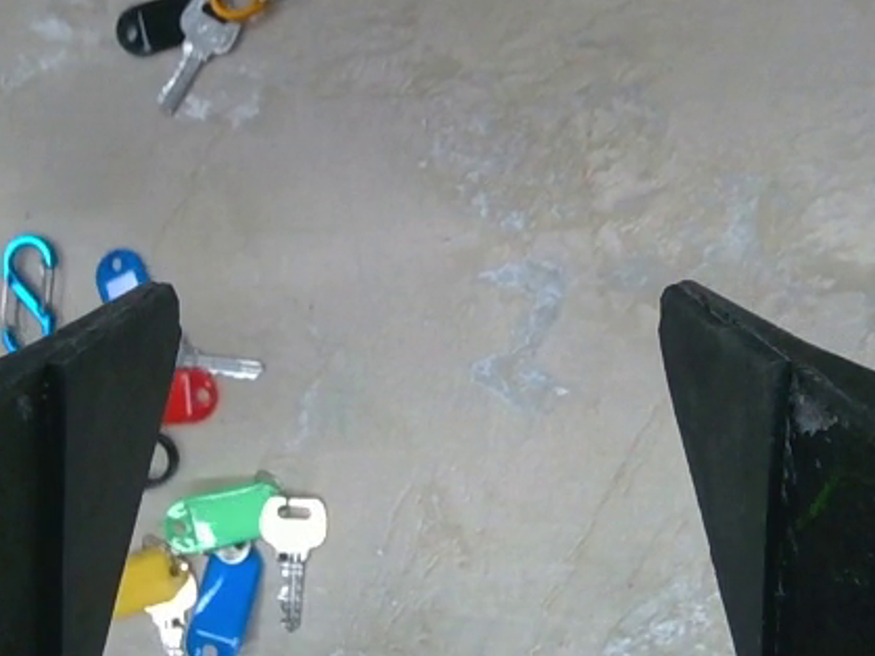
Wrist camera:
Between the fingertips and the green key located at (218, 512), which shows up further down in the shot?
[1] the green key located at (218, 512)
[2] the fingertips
1
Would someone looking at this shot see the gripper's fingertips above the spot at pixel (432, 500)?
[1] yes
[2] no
1
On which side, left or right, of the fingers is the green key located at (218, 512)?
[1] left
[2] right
1
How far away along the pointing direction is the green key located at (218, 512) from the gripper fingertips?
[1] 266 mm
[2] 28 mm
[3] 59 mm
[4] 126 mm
2
